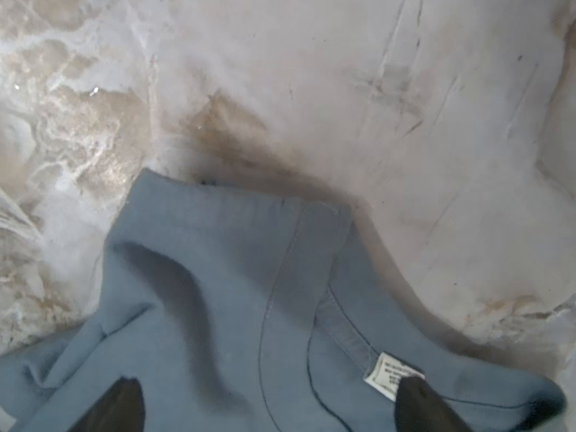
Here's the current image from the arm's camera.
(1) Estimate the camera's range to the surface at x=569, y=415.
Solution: about 25.2cm
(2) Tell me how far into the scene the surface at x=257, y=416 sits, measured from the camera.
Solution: about 18.9cm
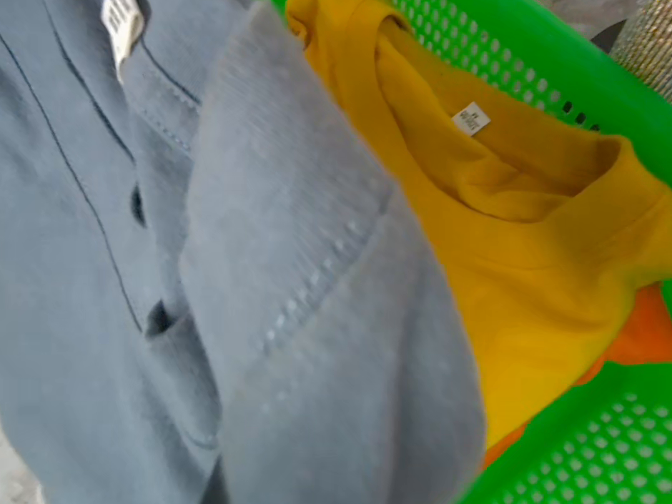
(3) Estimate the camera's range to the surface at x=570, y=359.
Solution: about 21.4cm
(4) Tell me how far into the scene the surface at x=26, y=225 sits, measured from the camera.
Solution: about 15.1cm
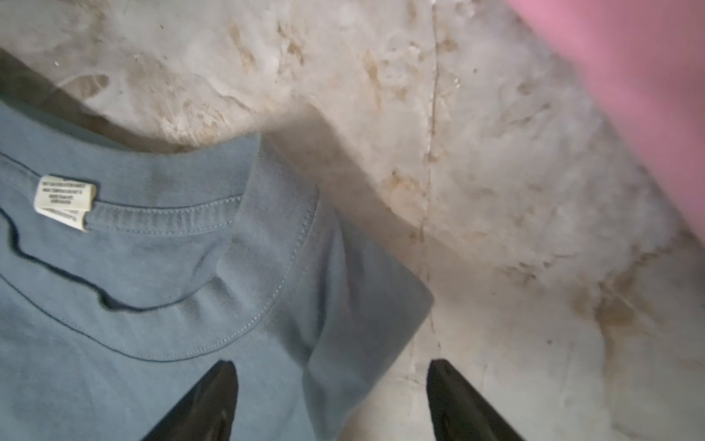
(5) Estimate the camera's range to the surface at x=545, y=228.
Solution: about 11.2cm
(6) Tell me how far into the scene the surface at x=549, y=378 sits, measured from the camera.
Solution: about 12.7cm
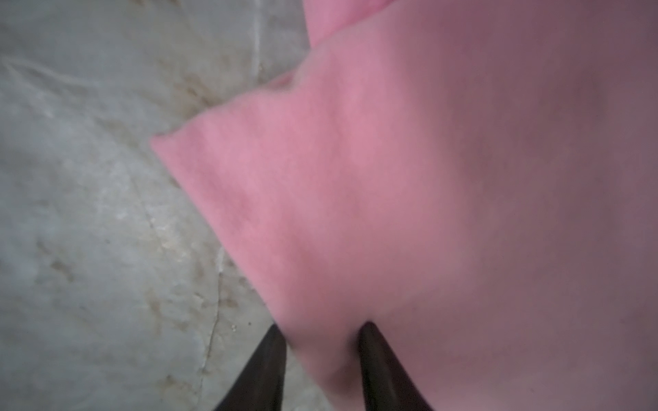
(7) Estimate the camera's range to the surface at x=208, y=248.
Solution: about 8.3cm
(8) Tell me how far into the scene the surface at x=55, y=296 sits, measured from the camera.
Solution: about 8.2cm
